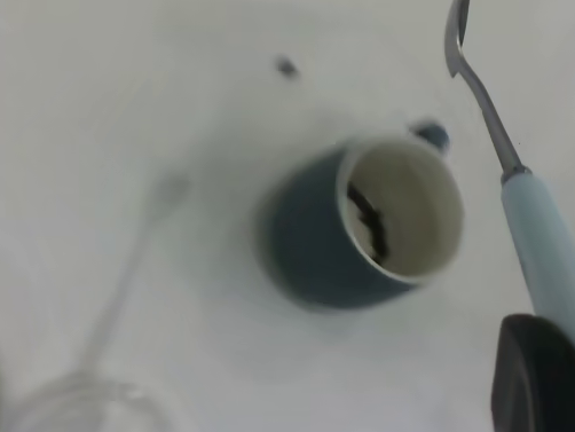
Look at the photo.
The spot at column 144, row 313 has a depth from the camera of 0.396 m.
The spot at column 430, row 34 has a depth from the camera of 0.539 m.
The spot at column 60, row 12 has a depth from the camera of 0.416 m.
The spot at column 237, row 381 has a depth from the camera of 0.410 m.
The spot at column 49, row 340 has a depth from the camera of 0.373 m.
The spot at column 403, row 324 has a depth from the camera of 0.467 m.
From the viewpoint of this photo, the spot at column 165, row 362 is 0.395 m away.
